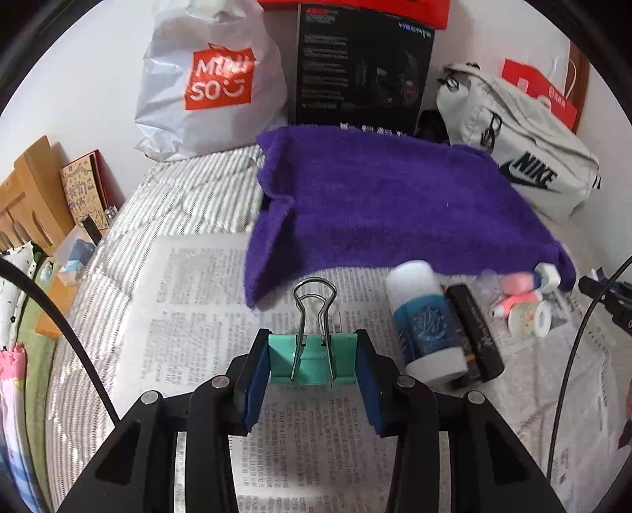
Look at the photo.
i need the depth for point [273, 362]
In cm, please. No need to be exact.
11
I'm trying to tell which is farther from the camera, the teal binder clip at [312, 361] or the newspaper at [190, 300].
newspaper
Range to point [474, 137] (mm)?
284
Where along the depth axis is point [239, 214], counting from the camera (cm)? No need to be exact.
22
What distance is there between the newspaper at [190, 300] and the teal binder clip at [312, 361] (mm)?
102
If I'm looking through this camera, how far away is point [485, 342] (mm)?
134
